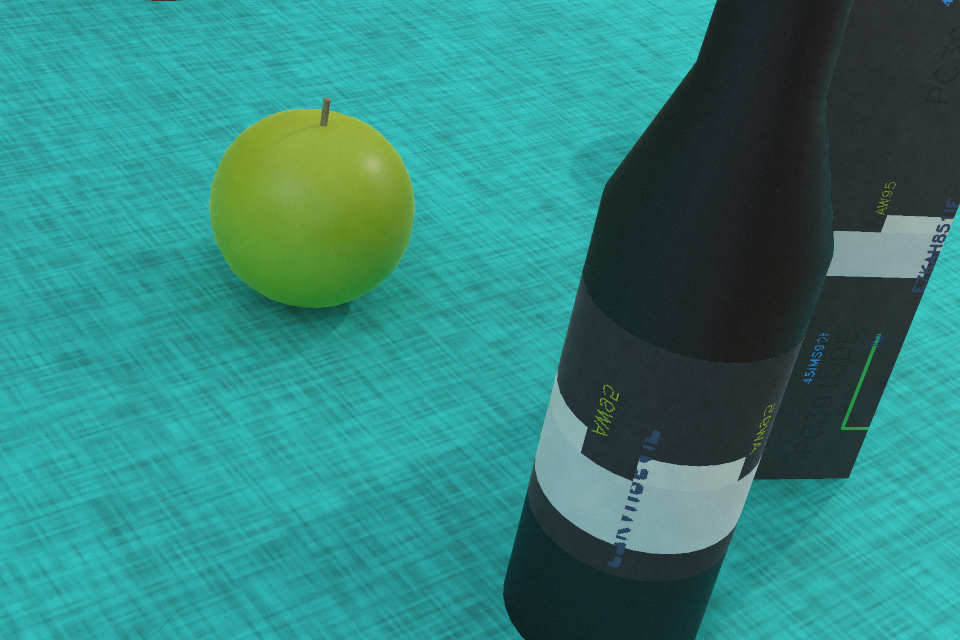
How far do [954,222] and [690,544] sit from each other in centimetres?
35.8

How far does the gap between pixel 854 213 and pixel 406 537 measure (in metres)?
0.17

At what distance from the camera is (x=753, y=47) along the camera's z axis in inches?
13.75

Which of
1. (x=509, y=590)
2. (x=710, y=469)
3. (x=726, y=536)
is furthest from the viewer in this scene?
(x=509, y=590)

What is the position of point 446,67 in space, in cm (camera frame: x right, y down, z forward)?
(-1.6, -12.4, 75.8)

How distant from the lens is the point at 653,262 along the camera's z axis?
0.37 m

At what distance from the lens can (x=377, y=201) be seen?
53.4 cm

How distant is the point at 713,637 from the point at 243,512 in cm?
14.8

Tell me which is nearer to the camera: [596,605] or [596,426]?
[596,426]

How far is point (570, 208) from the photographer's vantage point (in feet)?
2.18

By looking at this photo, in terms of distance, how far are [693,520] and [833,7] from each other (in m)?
0.14

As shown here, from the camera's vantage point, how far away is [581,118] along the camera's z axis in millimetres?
737

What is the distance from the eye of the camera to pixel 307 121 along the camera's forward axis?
0.54 metres

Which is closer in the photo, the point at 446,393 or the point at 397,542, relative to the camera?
the point at 397,542

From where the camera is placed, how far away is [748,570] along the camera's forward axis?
0.49 m

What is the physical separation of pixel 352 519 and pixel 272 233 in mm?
108

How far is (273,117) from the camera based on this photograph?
54.9 centimetres

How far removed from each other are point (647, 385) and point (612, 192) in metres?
0.05

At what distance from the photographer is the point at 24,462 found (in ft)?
1.56

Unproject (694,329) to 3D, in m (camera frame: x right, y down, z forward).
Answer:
(0.052, 0.002, 0.374)

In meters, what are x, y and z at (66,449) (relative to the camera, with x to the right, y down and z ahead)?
(-0.130, 0.041, 0.483)

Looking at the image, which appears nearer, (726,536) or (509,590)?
(726,536)

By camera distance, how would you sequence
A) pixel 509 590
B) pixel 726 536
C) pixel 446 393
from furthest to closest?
pixel 446 393, pixel 509 590, pixel 726 536
